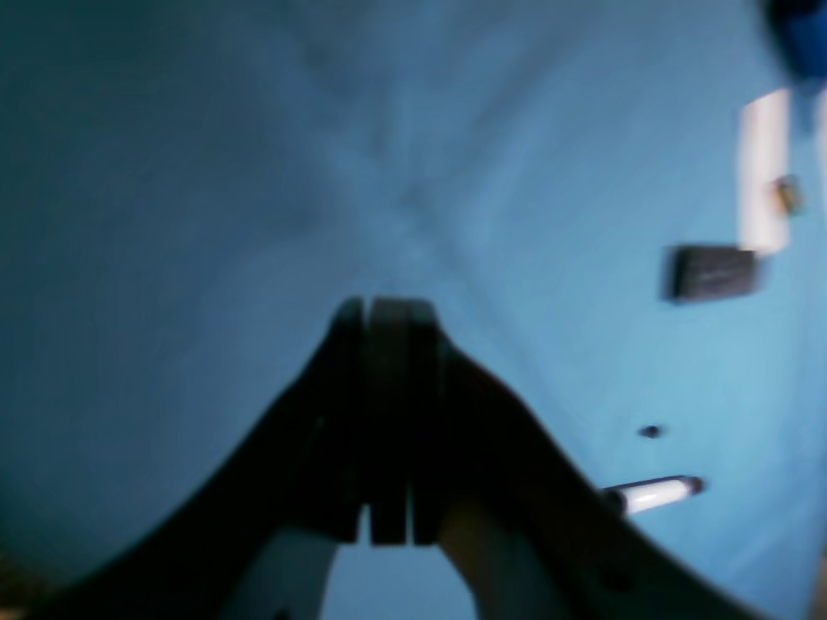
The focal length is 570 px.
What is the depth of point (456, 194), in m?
0.235
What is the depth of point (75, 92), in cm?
14.1
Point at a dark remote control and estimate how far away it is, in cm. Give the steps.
Position in the image: (716, 271)
Endpoints: (715, 246), (715, 299)
Span in pixels = 299 - 246 = 53 px
True span ≈ 4.1 cm
Distance = focal length · true span / span in pixels = 570 · 4.1 / 53 = 44.1 cm
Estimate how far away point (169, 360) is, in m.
0.165
